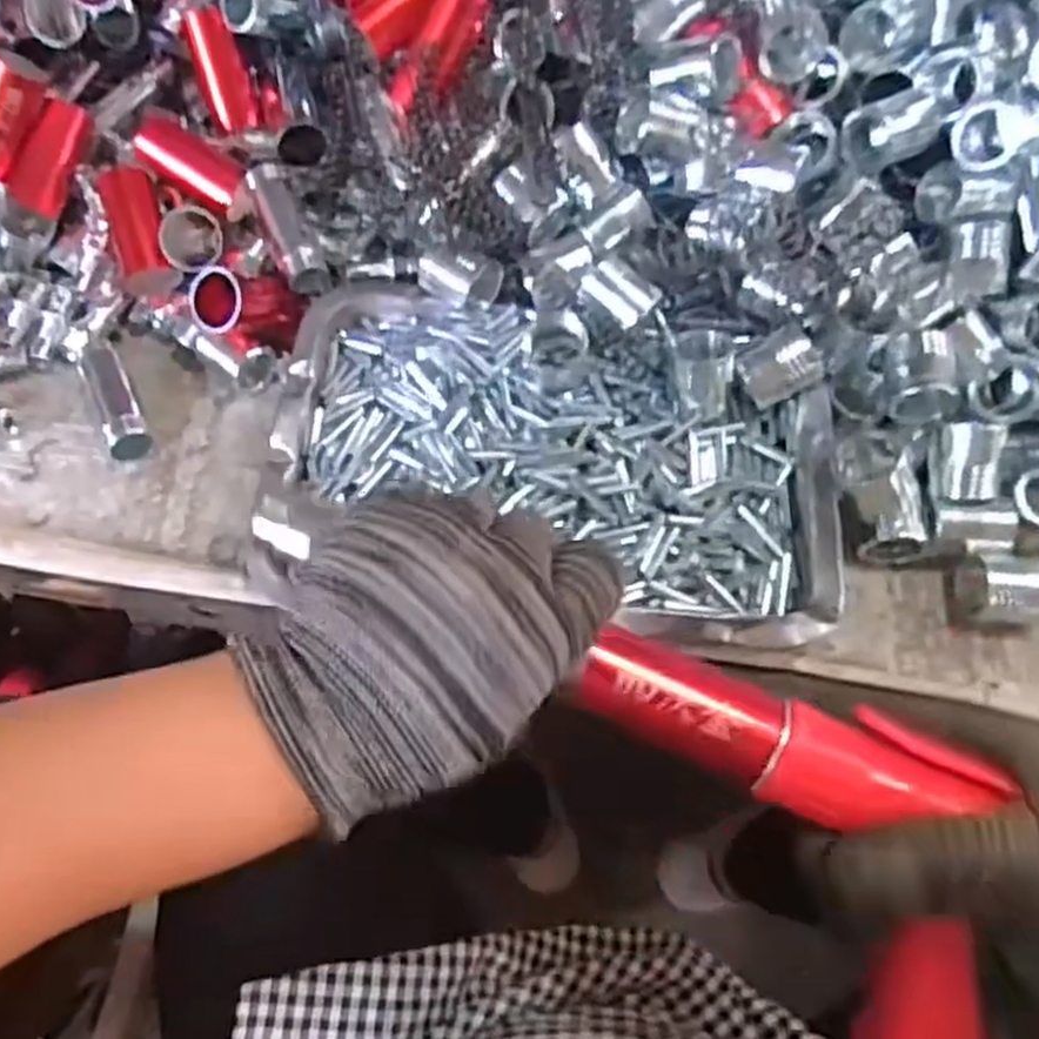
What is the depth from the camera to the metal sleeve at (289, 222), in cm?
46.3
